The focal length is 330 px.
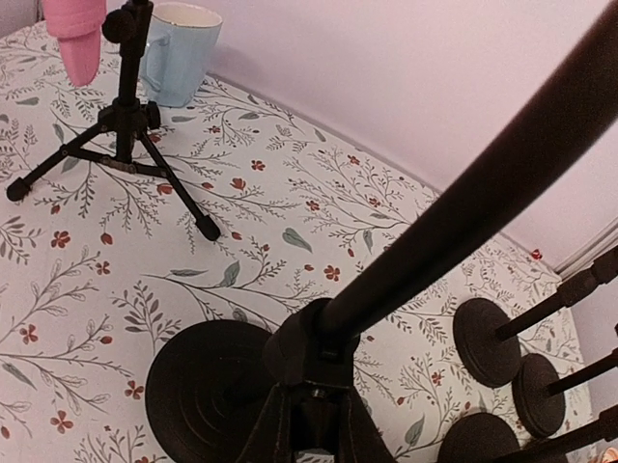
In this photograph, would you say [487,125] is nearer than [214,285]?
No

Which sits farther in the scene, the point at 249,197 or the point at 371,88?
the point at 371,88

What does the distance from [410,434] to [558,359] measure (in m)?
0.326

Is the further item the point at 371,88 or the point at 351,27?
the point at 371,88

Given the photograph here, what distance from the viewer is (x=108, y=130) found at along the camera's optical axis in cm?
21.5

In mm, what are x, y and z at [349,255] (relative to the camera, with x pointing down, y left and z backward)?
(25, -38, -321)

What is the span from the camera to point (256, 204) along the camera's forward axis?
0.313 metres

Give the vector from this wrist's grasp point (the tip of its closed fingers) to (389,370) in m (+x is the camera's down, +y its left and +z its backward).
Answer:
(0.068, -0.066, -0.164)

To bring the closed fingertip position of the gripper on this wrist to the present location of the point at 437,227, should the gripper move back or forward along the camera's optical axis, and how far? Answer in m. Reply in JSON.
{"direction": "back", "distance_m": 0.040}

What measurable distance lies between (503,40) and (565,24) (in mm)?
102

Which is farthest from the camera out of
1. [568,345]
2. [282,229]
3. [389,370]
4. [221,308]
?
[568,345]

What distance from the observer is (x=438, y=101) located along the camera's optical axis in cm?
42.7

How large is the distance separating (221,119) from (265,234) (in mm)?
174

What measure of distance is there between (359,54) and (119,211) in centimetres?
36.1

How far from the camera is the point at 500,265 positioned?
0.440 meters

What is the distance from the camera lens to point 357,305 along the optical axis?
73 mm

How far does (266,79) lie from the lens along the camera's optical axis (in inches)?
18.20

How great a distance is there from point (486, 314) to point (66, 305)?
40.1cm

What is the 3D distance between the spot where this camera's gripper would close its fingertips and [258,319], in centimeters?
15.4

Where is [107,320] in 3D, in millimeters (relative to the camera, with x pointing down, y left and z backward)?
(62, 138, -189)

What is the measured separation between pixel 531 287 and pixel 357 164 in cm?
35.0

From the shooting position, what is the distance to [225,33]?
0.418 metres

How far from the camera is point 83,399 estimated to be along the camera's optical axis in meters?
0.151

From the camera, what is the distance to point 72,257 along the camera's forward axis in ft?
0.664

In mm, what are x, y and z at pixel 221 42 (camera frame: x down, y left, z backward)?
(-281, 133, -429)

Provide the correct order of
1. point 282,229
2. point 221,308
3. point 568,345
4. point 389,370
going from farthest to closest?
point 568,345 → point 282,229 → point 389,370 → point 221,308

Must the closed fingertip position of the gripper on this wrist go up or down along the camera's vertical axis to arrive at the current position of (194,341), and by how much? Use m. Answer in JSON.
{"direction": "down", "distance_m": 0.020}
